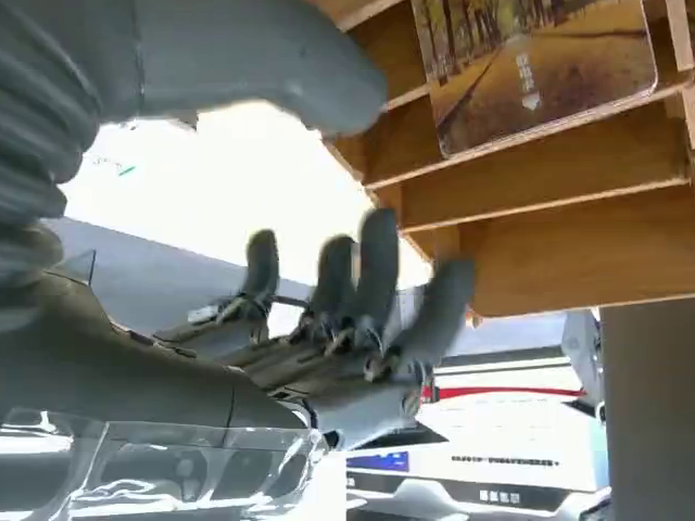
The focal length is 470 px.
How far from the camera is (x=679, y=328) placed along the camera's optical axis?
23.3 cm

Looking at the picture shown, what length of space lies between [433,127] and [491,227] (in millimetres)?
76

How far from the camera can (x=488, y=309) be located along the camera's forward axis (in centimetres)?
21.2

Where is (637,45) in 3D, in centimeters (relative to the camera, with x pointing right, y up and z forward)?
(6.9, 5.1, 10.6)

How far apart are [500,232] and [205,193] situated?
25.4 centimetres

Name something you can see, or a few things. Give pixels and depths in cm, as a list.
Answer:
- card (534, 61): 12.0 cm

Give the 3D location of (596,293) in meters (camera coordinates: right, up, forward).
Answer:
(0.102, -0.014, 0.185)

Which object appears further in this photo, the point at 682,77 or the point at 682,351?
the point at 682,351

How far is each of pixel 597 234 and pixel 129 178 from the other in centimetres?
31.2

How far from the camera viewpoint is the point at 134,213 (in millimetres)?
422

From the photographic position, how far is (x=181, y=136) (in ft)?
0.972

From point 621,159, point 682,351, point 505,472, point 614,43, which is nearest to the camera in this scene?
point 614,43

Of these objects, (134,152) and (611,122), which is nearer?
(611,122)

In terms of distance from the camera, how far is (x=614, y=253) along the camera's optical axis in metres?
0.185

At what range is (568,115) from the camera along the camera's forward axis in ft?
0.382

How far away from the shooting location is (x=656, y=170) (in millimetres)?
144

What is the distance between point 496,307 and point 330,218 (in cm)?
26.7

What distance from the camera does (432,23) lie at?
13.5 centimetres
